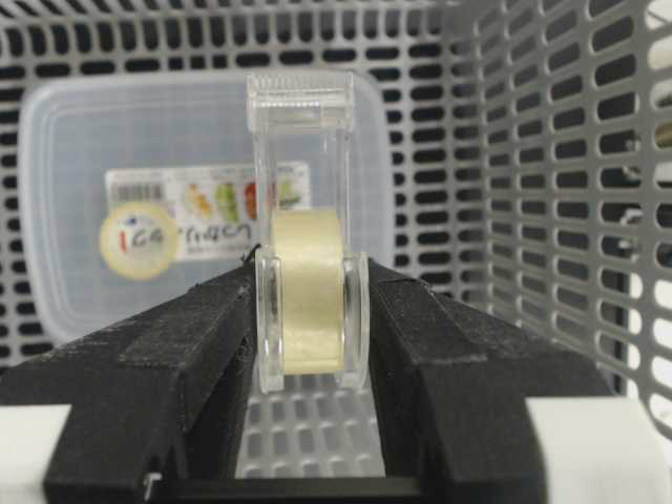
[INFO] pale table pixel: not in view
[INFO] pixel (455, 268) ↔ the flat translucent labelled box at (127, 158) distance (m): 0.24
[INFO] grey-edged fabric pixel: not in view
[INFO] pixel (120, 122) depth estimate (m): 0.38
